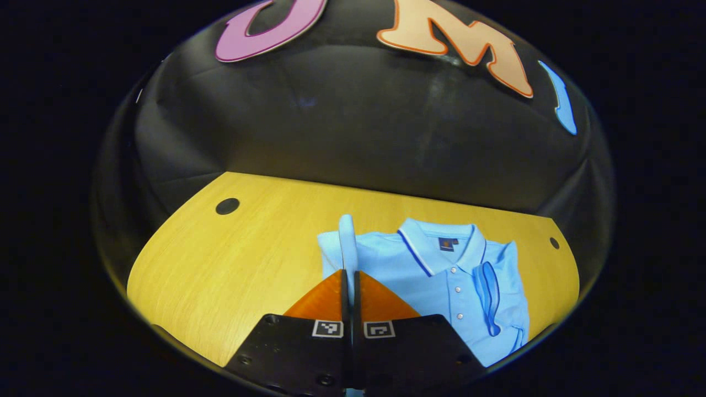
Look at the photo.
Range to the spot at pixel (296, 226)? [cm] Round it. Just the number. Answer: 27
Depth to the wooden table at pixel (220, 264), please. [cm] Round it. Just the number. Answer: 19
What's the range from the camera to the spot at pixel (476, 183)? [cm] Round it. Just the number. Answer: 31
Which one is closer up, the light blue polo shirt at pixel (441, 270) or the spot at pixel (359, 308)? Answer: spot at pixel (359, 308)
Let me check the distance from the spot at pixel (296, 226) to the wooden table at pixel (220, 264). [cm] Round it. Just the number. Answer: 14
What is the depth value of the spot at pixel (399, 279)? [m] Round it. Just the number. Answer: 0.20
